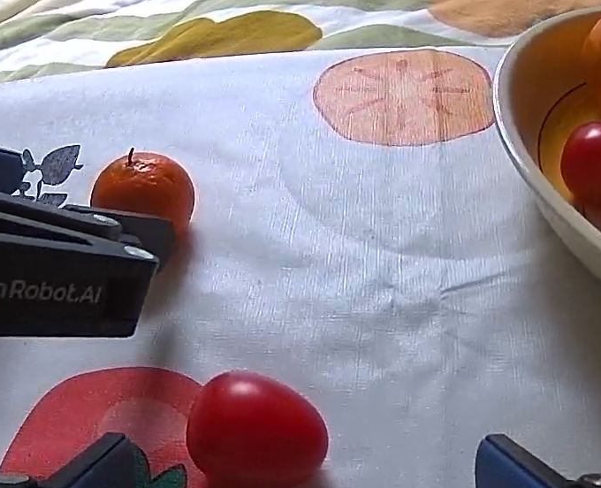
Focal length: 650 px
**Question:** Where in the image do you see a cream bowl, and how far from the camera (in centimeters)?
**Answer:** <600, 257>, 17.1 cm

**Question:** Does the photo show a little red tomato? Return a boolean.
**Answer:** True

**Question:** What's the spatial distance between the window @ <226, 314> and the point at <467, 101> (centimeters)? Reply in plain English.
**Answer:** I can't find the window in this picture.

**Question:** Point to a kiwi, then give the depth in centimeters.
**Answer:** I can't see the kiwi here.

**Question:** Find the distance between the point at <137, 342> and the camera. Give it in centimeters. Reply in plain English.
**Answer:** Approximately 20.5 cm.

